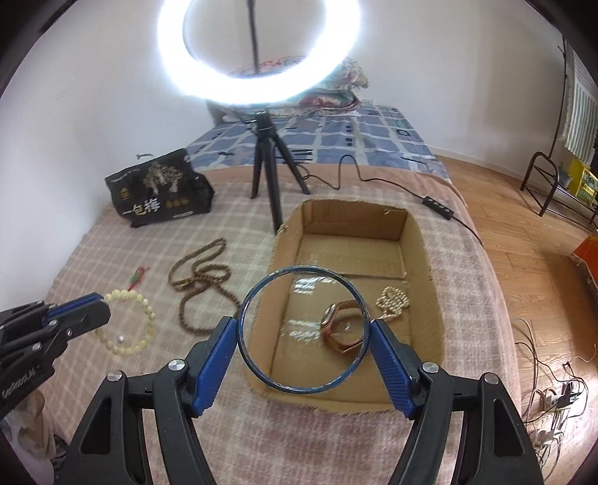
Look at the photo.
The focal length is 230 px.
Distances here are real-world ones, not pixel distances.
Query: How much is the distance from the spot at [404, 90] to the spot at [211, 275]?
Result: 158.8 centimeters
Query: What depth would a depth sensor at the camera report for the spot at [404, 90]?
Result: 109.1 centimeters
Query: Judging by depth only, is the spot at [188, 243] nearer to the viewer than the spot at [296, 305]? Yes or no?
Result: no
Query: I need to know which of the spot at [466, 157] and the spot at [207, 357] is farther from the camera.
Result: the spot at [466, 157]
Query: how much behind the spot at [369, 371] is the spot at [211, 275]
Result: 11.3 centimeters
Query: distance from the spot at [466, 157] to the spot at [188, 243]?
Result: 187.1 centimeters
